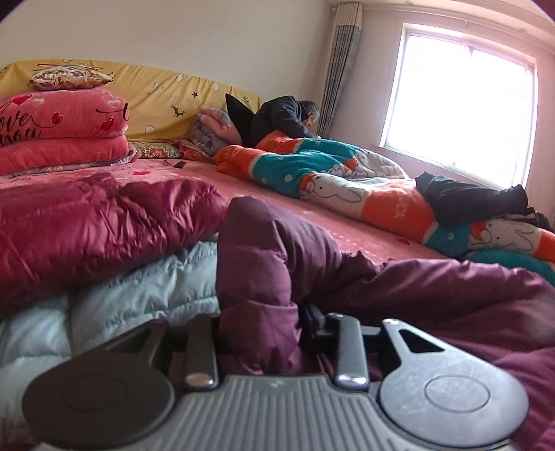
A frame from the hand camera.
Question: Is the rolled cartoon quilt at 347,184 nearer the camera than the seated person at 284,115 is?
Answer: yes

